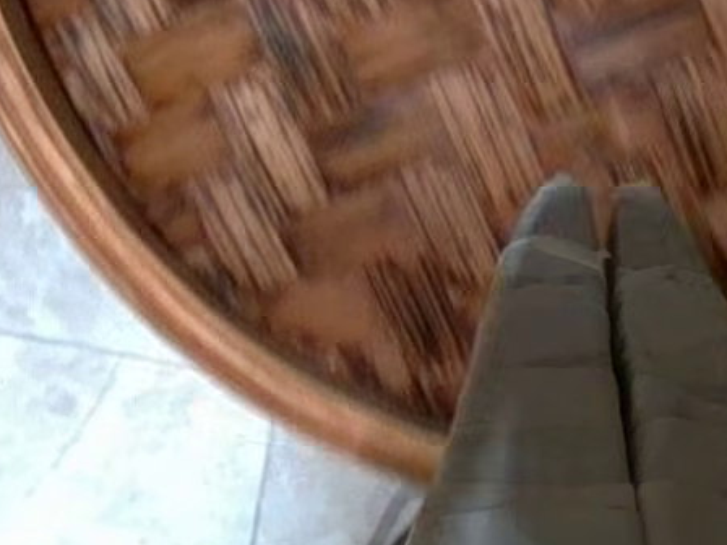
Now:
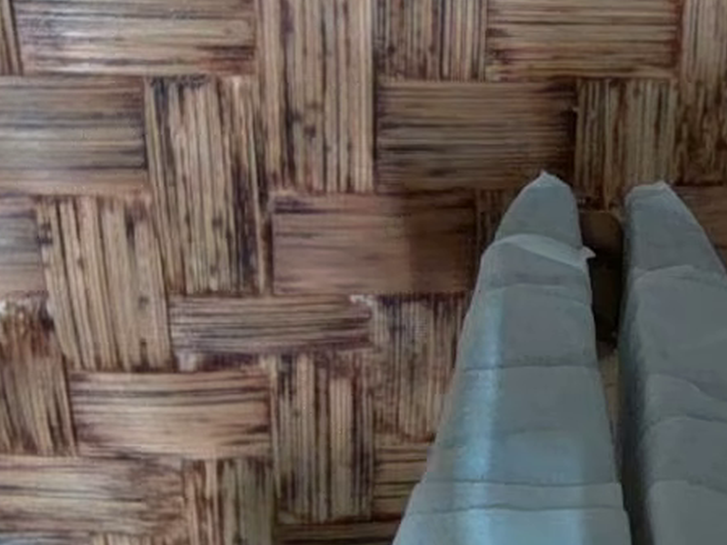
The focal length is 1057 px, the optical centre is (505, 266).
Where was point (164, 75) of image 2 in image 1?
out of view
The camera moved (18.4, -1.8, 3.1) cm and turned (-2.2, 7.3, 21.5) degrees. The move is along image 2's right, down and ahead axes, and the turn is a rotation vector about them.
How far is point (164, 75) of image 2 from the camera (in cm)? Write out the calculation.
Match in image 1: out of view, so can't triangulate
Depth ≈ 13.4 cm
